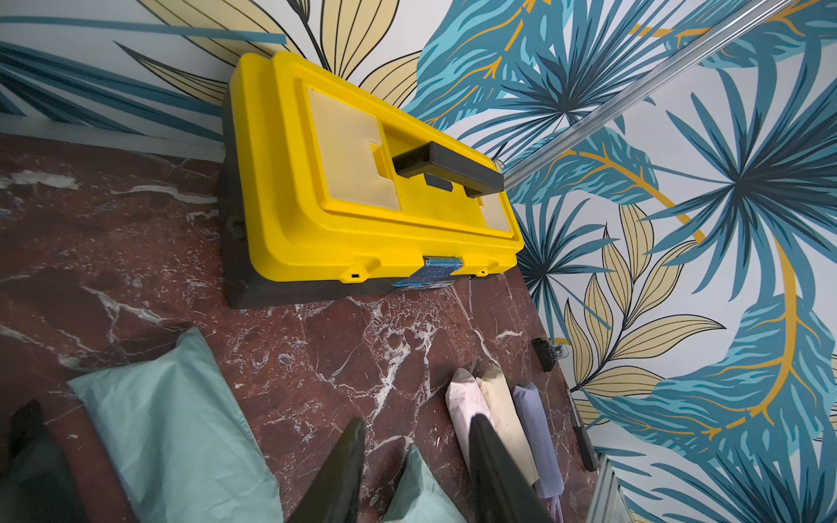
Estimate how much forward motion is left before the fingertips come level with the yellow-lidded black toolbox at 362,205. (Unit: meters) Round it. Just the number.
0.15

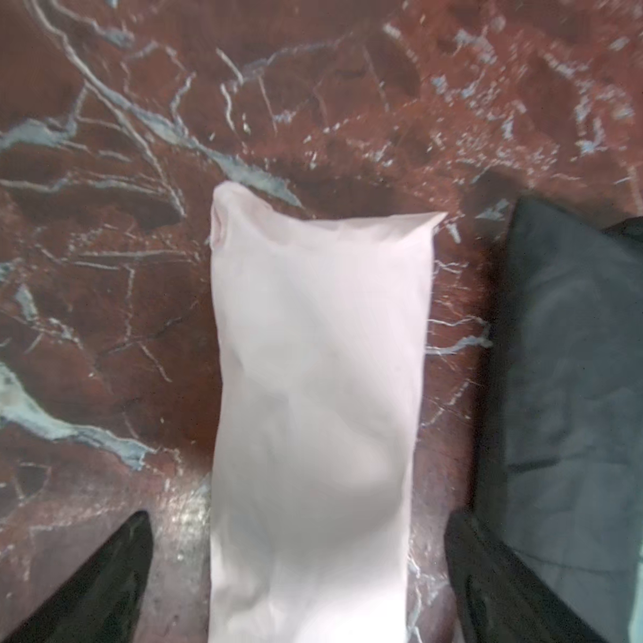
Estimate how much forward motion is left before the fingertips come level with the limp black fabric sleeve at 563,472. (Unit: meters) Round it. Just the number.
0.03

